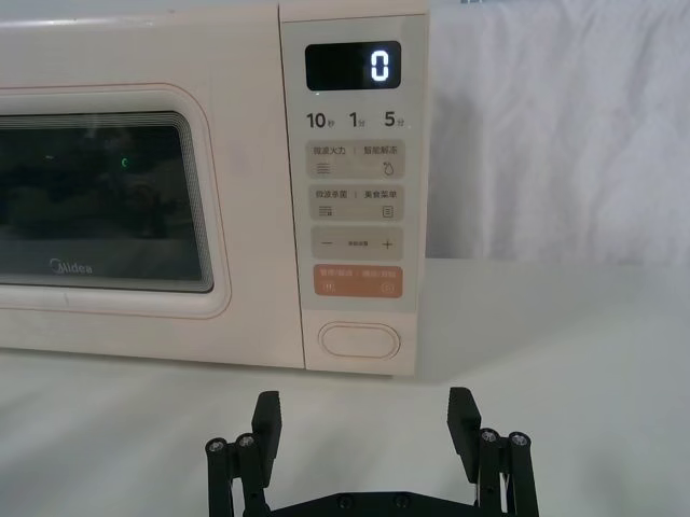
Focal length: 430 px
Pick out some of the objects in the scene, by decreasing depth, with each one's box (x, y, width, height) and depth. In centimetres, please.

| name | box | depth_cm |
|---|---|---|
| white curtain | [427, 0, 263, 265] | 53.9 |
| white microwave oven | [0, 0, 429, 374] | 26.8 |

